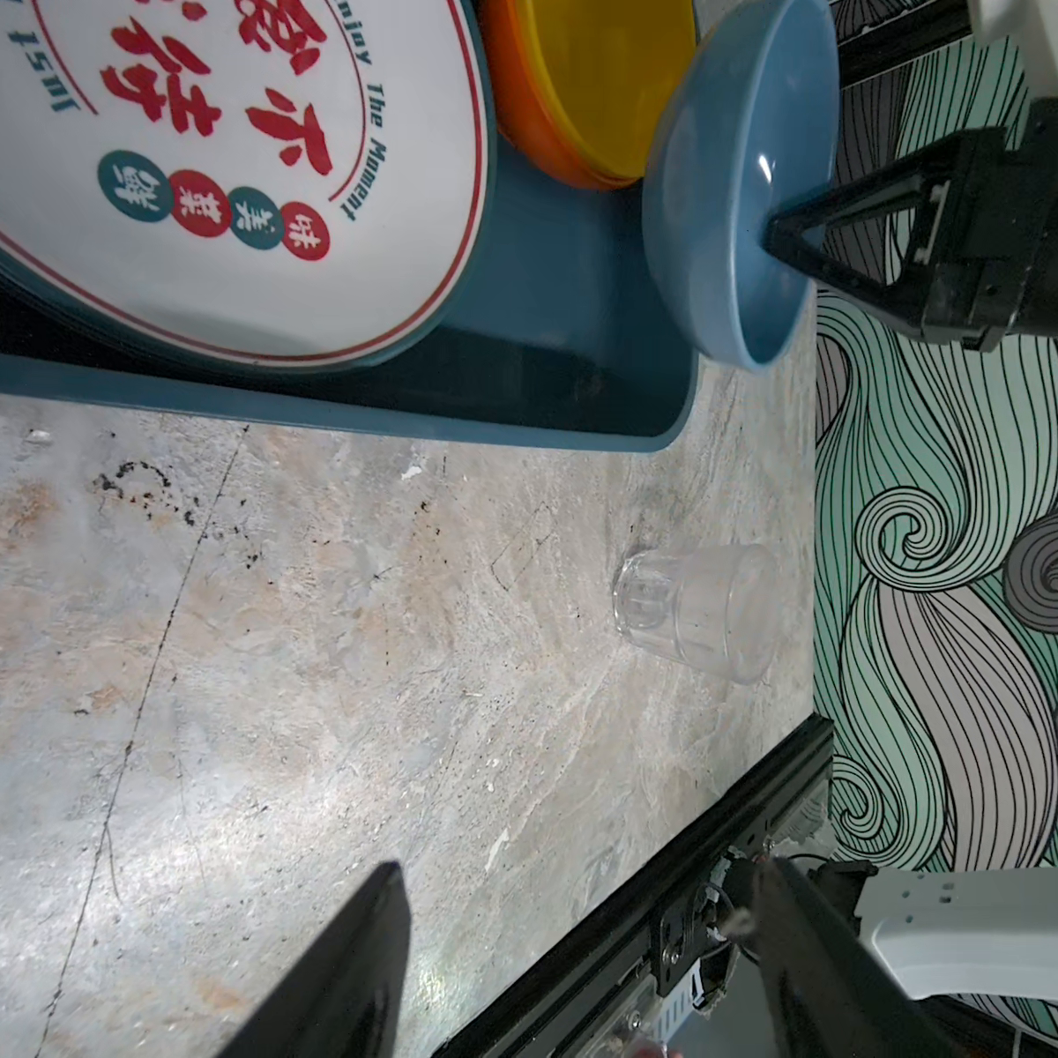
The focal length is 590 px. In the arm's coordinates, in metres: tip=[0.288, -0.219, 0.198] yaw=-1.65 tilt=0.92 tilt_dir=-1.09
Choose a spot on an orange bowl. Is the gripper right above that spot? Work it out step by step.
Orange bowl: pixel (528, 130)
Where the gripper would land: (194, 681)
Gap right in the image ≈ 0.122 m
Gap up in the image ≈ 0.222 m
Image right, in the arm's axes = (cos(yaw), sin(yaw)) = (cos(-1.65), sin(-1.65)) = (-0.079, -0.997)
Image up, in the arm's axes = (-sin(yaw), cos(yaw)) = (0.997, -0.079)
Move = gap right · image right + gap up · image up = 0.122 · (-0.079, -0.997) + 0.222 · (0.997, -0.079) = (0.212, -0.139) m
Goal = tip + move = (0.288, -0.219) + (0.212, -0.139) = (0.500, -0.358) m
Distance to move = √(0.212² + (-0.139)²) = 0.254 m
Lined up (within 0.02 m)? 0.254 ≥ 0.02, so no
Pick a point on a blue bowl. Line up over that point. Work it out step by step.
Blue bowl: pixel (751, 82)
Where the gripper would land: (194, 681)
Gap right in the image ≈ 0.107 m
Gap up in the image ≈ 0.182 m
Image right, in the arm's axes = (cos(yaw), sin(yaw)) = (cos(-1.65), sin(-1.65)) = (-0.079, -0.997)
Image up, in the arm's axes = (-sin(yaw), cos(yaw)) = (0.997, -0.079)
Move = gap right · image right + gap up · image up = 0.107 · (-0.079, -0.997) + 0.182 · (0.997, -0.079) = (0.173, -0.121) m
Goal = tip + move = (0.288, -0.219) + (0.173, -0.121) = (0.461, -0.340) m
Distance to move = √(0.173² + (-0.121)²) = 0.211 m
Lined up already (within 0.02 m)? 0.211 ≥ 0.02, so no
